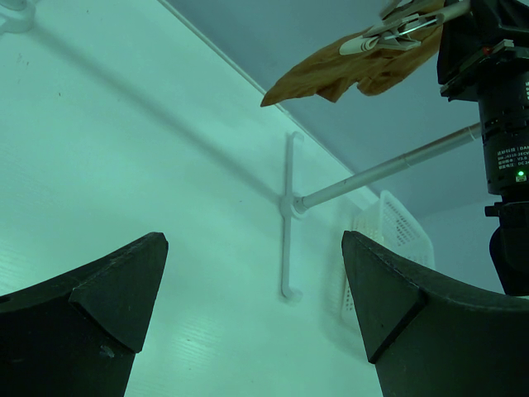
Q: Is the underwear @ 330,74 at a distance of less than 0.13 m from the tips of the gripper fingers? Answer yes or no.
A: No.
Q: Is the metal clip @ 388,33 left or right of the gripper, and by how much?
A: Right 0.119 m.
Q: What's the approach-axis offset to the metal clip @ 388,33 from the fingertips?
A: About 0.226 m.
